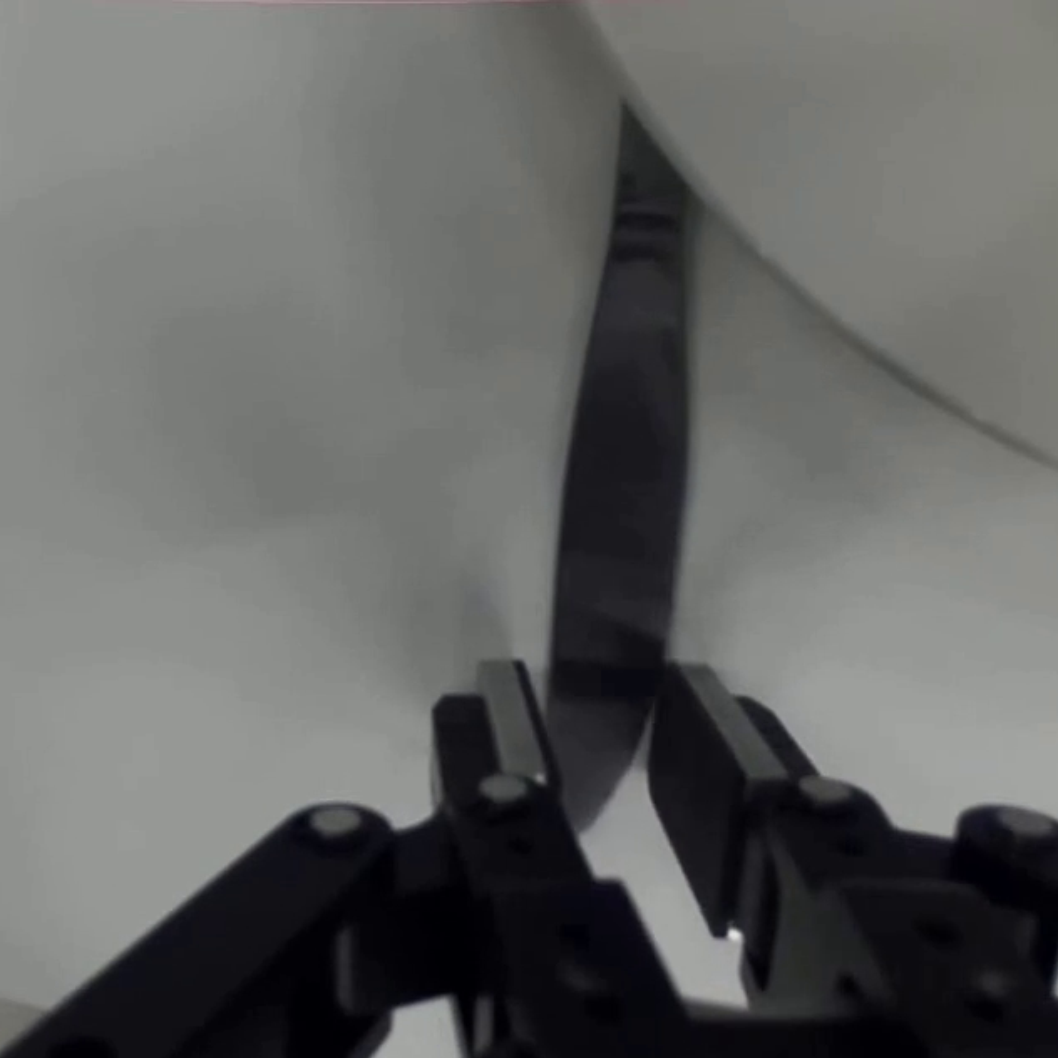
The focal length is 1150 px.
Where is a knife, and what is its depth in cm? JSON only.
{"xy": [625, 451], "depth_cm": 15.6}
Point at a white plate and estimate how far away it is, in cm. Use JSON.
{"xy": [1057, 419], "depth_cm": 12.8}
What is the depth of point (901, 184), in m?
0.126
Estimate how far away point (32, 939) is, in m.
0.190
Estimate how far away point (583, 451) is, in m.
0.156
